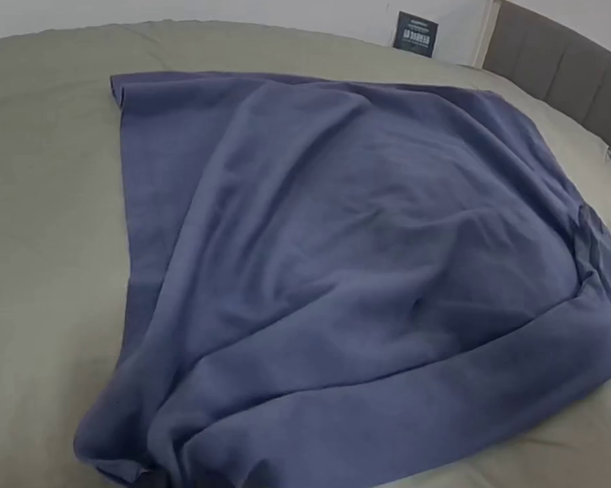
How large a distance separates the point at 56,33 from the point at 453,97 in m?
0.799

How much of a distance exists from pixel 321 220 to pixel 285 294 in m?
0.069

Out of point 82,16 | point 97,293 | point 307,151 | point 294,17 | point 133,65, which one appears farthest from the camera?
point 294,17

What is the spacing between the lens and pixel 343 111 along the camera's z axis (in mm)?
355

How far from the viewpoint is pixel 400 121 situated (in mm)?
412

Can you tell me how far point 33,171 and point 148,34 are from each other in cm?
55.6

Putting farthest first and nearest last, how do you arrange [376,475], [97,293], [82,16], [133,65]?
[82,16] → [133,65] → [97,293] → [376,475]

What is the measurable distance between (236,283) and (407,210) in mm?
141

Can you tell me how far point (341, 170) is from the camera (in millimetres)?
286

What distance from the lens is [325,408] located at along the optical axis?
142mm

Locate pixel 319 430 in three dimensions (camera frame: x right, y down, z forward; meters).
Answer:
(0.008, 0.070, 0.134)

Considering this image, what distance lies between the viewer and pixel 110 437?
0.352 feet

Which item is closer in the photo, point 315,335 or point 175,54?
point 315,335

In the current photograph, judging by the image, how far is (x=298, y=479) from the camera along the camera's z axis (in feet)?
0.395

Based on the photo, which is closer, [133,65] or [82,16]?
[133,65]

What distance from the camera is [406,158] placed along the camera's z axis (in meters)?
0.332

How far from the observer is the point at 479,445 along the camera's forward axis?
0.156 m

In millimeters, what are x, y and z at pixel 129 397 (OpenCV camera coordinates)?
(-62, 56, 118)

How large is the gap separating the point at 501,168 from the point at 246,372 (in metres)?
0.393

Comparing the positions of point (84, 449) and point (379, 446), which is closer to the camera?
point (84, 449)

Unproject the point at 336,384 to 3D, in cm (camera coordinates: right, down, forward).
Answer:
(1.5, 5.9, 15.6)

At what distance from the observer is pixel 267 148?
276mm

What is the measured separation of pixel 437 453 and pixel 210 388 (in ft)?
0.345
